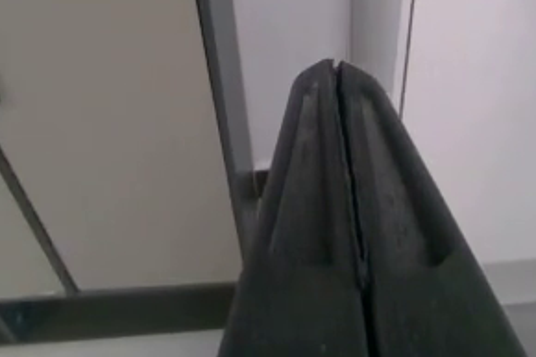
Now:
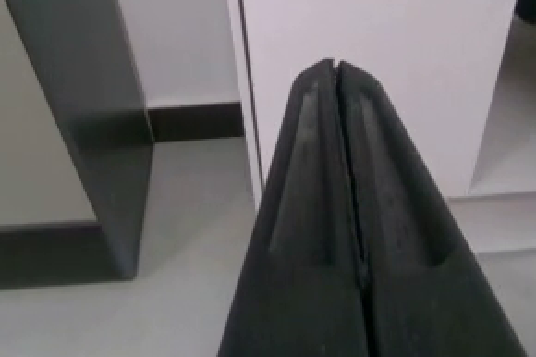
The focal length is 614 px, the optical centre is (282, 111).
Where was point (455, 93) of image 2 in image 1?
out of view
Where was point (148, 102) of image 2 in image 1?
[255, 165]
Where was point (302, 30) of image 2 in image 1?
[446, 146]
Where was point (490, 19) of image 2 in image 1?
out of view
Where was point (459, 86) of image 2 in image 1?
out of view
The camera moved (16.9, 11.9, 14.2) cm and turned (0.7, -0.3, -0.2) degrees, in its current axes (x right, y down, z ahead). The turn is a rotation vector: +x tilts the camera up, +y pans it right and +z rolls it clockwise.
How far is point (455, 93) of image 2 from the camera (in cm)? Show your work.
Same point in image 1: out of view, so can't triangulate
Depth by eye ~ 60.7 cm
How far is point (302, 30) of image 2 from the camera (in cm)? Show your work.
Same point in image 1: (446, 146)
Lens distortion: small
Without the rotation = (446, 146) rotated by (-0.7, 0.3, 0.2) degrees = (449, 154)
Disparity in x = 449 - 302 = 147 px
Pixels from centre = 449 - 282 = 167 px
Depth = (focal length * move right - pixels from centre * move ahead) / disparity = (614 * 16.9 - 167 * 14.2) / 147 = (10376.6 - 2371.4) / 147 = 8005.2 / 147 = 54.5 cm
